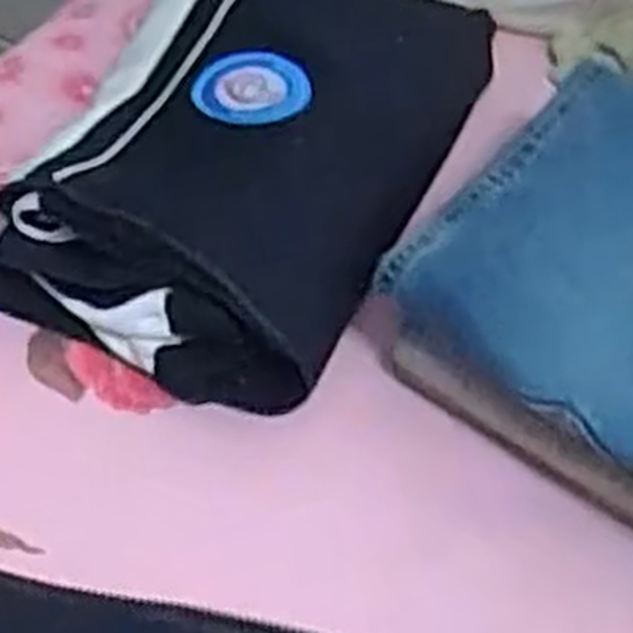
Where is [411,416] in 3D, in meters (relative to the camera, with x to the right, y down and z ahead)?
(0.047, 0.050, 0.605)

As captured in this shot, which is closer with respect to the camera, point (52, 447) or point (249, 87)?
point (52, 447)

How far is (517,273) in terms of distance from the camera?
60.3cm

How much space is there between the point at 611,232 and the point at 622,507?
5.55 inches

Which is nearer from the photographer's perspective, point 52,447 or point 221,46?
point 52,447

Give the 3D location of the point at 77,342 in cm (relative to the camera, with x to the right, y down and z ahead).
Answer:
(-12.5, 1.3, 61.8)

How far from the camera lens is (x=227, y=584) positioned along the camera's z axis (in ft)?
1.766

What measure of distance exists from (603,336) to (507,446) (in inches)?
2.85

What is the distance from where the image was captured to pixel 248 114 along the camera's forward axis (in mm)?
679

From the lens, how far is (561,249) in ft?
2.012

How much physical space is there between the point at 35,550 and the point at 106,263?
150 millimetres

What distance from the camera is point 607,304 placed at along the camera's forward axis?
1.956 ft

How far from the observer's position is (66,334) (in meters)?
0.622

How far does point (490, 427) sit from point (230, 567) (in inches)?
5.89

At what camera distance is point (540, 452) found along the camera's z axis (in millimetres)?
589

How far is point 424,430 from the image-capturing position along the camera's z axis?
1.980 feet

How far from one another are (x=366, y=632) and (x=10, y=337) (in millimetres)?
239

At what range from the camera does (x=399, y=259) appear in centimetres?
59.1

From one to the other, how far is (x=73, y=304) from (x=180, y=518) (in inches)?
5.24

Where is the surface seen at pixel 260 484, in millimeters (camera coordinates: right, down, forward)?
(-27, 81, 577)
